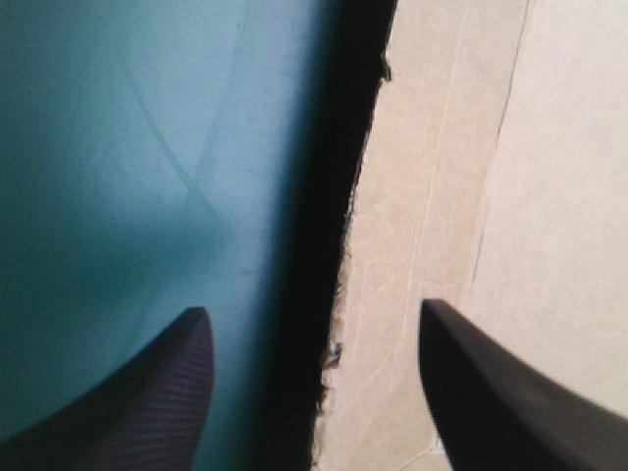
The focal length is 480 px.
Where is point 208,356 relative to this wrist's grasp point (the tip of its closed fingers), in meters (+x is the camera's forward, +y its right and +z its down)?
(-0.006, -0.025, 0.003)

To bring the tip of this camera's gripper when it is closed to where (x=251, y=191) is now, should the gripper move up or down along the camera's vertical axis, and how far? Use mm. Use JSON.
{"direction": "up", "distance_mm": 39}

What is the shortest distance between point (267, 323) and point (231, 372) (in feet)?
0.08

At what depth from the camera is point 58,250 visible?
0.517 feet

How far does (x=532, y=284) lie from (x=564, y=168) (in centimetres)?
6.5

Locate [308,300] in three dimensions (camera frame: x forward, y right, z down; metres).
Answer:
(0.199, -0.001, 0.037)

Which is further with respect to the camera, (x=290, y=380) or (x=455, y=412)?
(x=290, y=380)

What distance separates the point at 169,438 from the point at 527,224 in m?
0.22

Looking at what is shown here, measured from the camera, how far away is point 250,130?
0.597 ft

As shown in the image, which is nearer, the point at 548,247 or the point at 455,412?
the point at 455,412

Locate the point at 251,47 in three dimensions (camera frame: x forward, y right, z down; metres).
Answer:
(0.179, -0.021, -0.060)

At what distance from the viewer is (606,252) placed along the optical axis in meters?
0.29

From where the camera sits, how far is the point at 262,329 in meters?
0.19

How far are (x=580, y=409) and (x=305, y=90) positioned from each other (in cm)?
14.6

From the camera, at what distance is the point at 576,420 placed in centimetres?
6.9

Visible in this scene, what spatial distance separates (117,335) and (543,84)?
231 mm

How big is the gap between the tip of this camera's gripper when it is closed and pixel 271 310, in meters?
0.08

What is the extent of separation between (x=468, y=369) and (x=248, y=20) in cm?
14.2

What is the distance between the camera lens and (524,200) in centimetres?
25.5

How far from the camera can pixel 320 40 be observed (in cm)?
19.0

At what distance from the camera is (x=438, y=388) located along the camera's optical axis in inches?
4.12

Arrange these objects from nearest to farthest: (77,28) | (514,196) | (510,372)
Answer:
(510,372) → (77,28) → (514,196)

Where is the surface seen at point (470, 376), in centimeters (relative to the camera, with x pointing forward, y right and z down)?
(8.7, 2.8, 2.9)

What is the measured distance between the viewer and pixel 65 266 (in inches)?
6.26

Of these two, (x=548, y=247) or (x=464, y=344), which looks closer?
(x=464, y=344)

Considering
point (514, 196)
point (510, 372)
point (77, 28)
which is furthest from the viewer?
point (514, 196)

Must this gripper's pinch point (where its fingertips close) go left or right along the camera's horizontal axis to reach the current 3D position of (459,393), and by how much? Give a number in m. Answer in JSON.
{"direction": "right", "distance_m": 0.027}
